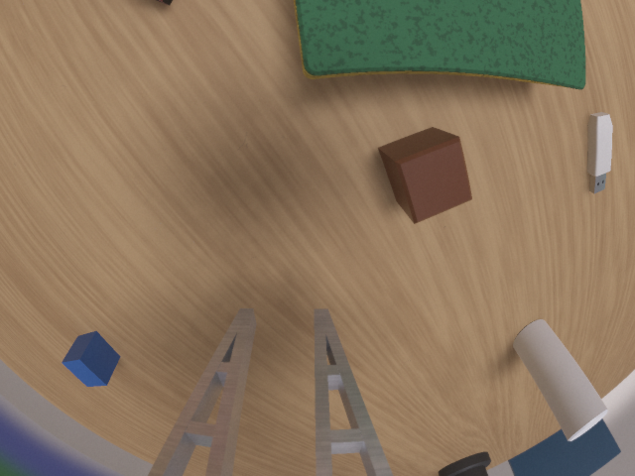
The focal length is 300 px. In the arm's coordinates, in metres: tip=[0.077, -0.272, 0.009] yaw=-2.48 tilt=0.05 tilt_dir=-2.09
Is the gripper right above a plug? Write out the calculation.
Plug: pixel (598, 150)
Spot straight below the gripper: (287, 255)
Gap right in the picture: about 0.160 m
Gap up in the picture: about 0.061 m
Picture right, in the arm's axes = (cos(yaw), sin(yaw)) = (cos(-2.48), sin(-2.48)) = (-0.789, -0.614)
Picture up, in the arm's axes = (-sin(yaw), cos(yaw)) = (0.614, -0.789)
Move = gap right * picture right + gap up * picture up = 0.160 * (-0.789, -0.614) + 0.061 * (0.614, -0.789) = (-0.089, -0.146) m
Target = tip + move = (0.077, -0.272) + (-0.089, -0.146) = (-0.012, -0.418) m
Distance to move = sqrt((-0.089)^2 + (-0.146)^2) = 0.171 m
Lined up (within 0.02 m)? 0.171 >= 0.02, so no
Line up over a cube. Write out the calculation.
Cube: pixel (427, 173)
Spot straight below the gripper: (287, 255)
Gap right in the picture: about 0.047 m
Gap up in the picture: about 0.044 m
Picture right, in the arm's axes = (cos(yaw), sin(yaw)) = (cos(-2.48), sin(-2.48)) = (-0.789, -0.614)
Picture up, in the arm's axes = (-sin(yaw), cos(yaw)) = (0.614, -0.789)
Move = gap right * picture right + gap up * picture up = 0.047 * (-0.789, -0.614) + 0.044 * (0.614, -0.789) = (-0.010, -0.064) m
Target = tip + move = (0.077, -0.272) + (-0.010, -0.064) = (0.067, -0.336) m
Distance to move = sqrt((-0.010)^2 + (-0.064)^2) = 0.065 m
Lined up before moving (within 0.02 m)? 0.065 >= 0.02, so no
